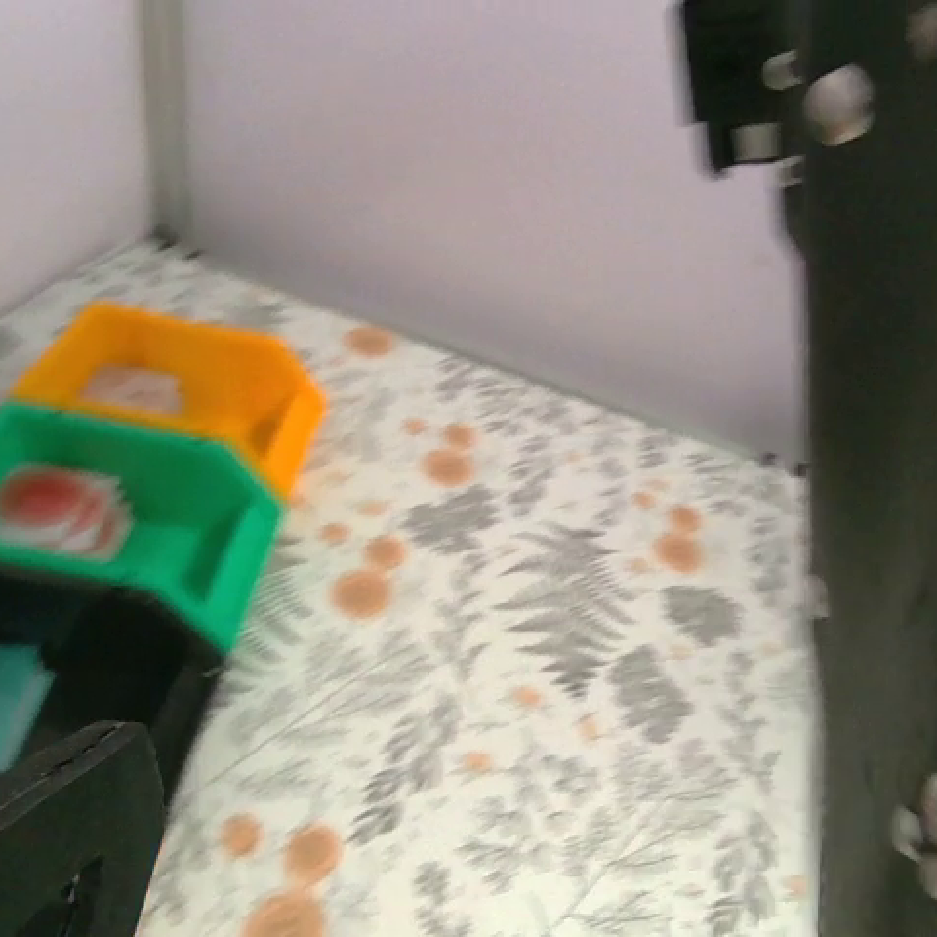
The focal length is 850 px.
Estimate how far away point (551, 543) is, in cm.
64.8
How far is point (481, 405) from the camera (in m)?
0.752
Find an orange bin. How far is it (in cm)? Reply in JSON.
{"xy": [252, 399], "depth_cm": 65.4}
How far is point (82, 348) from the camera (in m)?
0.600
